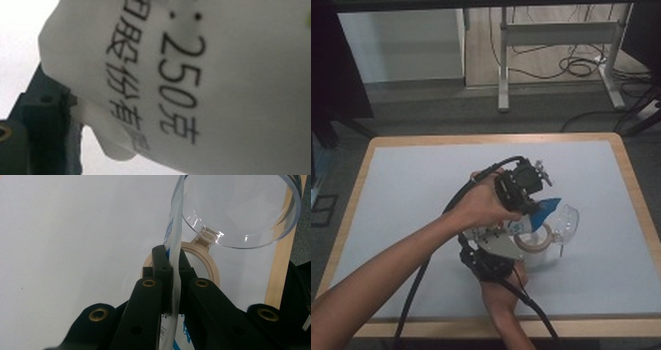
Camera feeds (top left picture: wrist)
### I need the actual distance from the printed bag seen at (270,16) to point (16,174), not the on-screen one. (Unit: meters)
0.048 m

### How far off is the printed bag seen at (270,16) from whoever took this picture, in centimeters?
5.4 cm

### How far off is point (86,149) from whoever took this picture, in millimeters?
224 mm

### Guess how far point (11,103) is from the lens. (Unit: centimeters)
25.4 cm

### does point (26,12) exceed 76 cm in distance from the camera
no

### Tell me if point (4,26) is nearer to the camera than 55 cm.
yes

